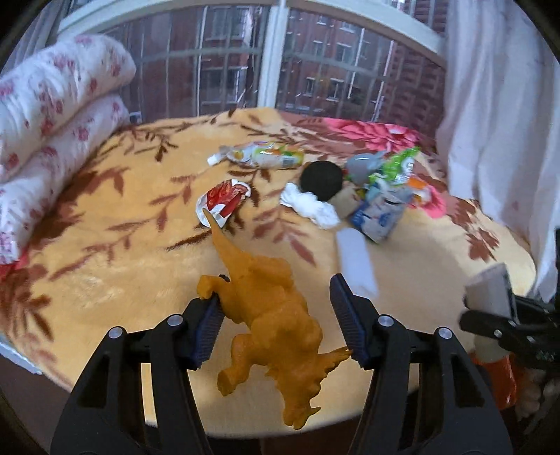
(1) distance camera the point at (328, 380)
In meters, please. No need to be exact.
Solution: Approximately 0.14 meters
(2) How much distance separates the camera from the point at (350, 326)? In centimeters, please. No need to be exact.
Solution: Approximately 8 centimeters
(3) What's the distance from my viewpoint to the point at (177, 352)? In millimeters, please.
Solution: Approximately 61 millimeters
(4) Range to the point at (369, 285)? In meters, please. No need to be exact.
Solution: Approximately 0.17 meters
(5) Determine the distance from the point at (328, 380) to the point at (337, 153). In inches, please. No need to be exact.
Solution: Approximately 19 inches
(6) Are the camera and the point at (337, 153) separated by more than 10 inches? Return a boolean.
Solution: True
